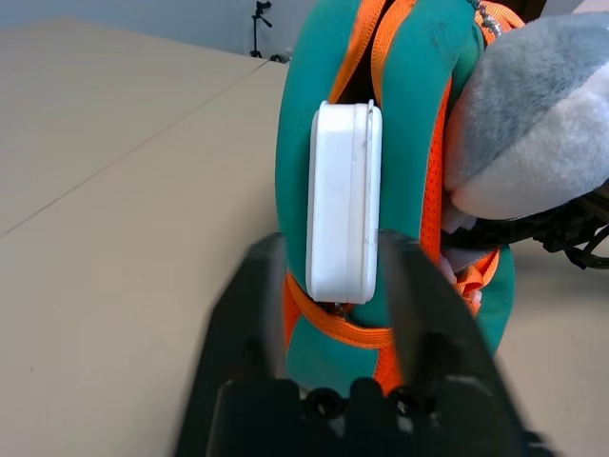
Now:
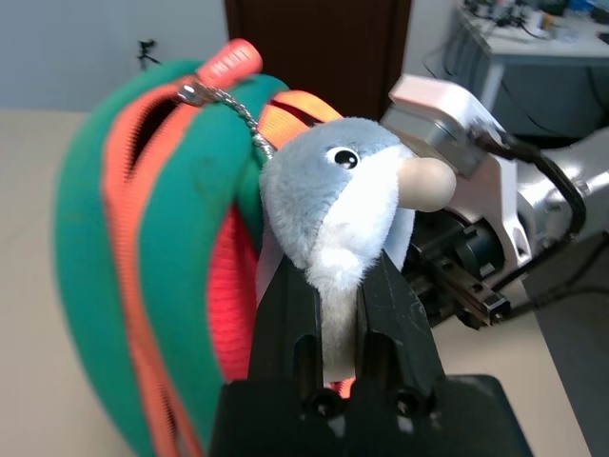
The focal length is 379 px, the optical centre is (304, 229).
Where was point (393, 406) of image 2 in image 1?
on the gripper
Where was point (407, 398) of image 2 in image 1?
on the gripper
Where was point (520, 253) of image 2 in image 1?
out of view
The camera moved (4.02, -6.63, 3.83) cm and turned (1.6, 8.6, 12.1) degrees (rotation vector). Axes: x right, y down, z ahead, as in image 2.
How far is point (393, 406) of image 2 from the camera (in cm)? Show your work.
In image 1: it moves with the camera, so can't triangulate
Estimated depth ≈ 6.3 cm
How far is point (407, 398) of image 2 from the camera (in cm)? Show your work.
In image 1: it moves with the camera, so can't triangulate
Estimated depth ≈ 6.5 cm
